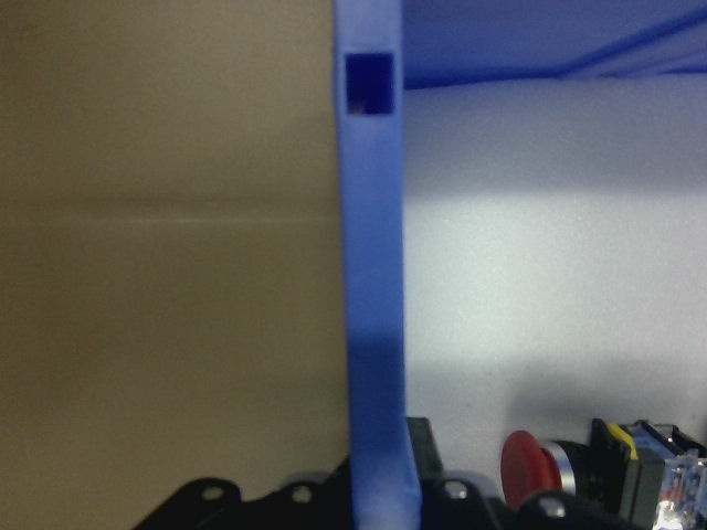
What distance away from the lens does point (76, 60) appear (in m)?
0.22

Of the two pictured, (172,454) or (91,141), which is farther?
(172,454)

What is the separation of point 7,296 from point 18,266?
15 millimetres

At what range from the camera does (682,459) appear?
19.1cm

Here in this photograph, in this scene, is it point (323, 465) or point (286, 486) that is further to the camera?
point (323, 465)

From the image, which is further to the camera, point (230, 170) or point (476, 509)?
point (230, 170)

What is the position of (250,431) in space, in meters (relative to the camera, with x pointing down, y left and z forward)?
(0.084, 0.054, 0.257)

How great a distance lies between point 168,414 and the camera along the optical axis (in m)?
0.25

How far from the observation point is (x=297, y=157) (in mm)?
235

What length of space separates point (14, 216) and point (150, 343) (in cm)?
8.3

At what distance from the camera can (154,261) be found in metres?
0.24

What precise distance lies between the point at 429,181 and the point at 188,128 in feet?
0.37

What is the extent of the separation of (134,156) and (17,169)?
0.167 feet

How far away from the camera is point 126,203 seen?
9.20 inches

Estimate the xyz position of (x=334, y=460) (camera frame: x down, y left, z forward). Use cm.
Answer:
(10.0, 1.2, 26.0)

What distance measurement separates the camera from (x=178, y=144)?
230 millimetres

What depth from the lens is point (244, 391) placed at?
0.830 ft

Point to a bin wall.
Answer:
(373, 332)
